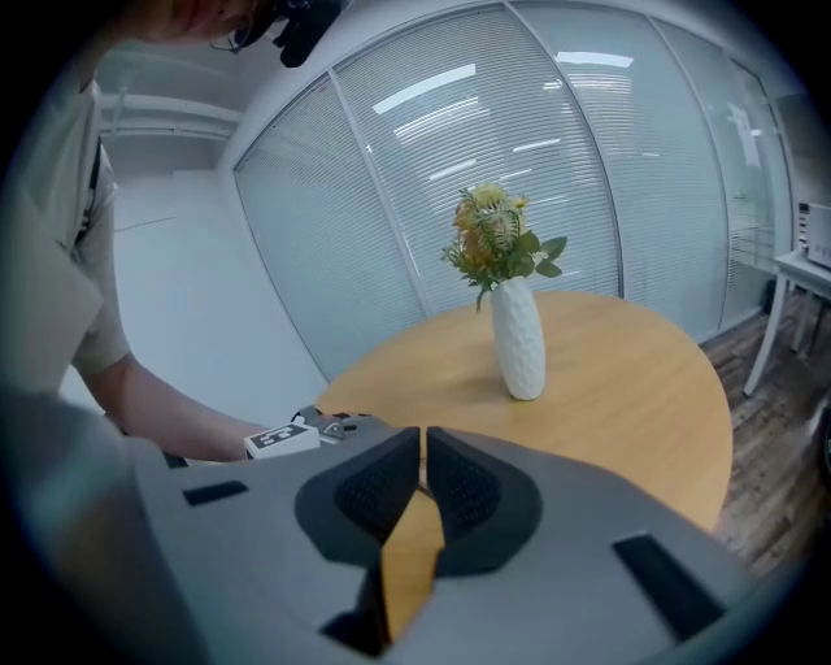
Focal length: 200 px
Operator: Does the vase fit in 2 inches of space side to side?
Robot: Nope
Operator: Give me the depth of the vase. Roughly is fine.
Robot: Approx. 10 inches
